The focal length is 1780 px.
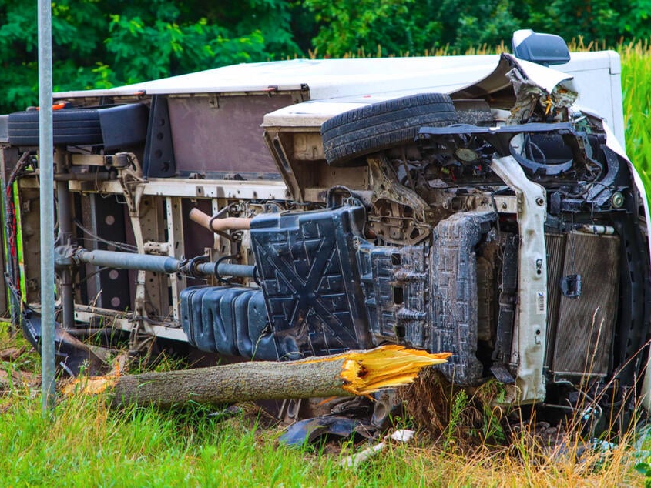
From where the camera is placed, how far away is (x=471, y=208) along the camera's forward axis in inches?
349

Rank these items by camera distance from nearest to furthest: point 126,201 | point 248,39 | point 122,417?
1. point 122,417
2. point 126,201
3. point 248,39

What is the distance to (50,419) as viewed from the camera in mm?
9243

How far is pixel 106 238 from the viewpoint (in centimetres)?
1338

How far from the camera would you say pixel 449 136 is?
8664 mm

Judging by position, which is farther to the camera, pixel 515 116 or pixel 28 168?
pixel 28 168

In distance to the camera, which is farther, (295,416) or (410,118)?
(295,416)

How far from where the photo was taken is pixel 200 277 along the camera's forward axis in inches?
454

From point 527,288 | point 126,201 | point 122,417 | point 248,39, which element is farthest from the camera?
point 248,39

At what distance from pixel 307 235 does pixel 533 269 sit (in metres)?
1.55

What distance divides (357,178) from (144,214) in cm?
294

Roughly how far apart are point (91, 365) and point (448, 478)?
4.57m

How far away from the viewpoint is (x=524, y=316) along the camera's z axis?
8499mm

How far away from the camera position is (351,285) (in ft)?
31.0

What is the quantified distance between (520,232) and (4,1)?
79.9ft

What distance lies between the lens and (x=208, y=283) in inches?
465

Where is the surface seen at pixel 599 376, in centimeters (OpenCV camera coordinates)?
(142, 69, 923)

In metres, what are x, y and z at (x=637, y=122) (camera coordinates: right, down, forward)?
(3.17, -1.24, 18.11)

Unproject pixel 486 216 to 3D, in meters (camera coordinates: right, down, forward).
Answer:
(0.78, -0.13, 8.62)

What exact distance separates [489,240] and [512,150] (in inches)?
28.4

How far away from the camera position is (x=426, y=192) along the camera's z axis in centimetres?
923

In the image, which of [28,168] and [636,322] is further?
[28,168]

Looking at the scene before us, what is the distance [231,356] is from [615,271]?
11.4 feet
